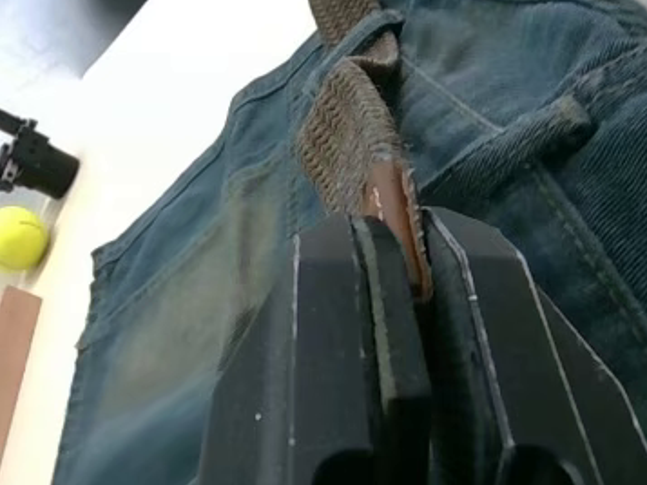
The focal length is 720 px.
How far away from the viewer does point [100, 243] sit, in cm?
Approx. 57.0 centimetres

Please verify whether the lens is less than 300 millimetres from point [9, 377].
No

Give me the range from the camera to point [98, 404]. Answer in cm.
Approx. 41.6 centimetres

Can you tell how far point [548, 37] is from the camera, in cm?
Approx. 21.8 centimetres

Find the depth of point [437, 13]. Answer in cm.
Approx. 27.7 centimetres

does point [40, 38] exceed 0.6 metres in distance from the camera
Yes

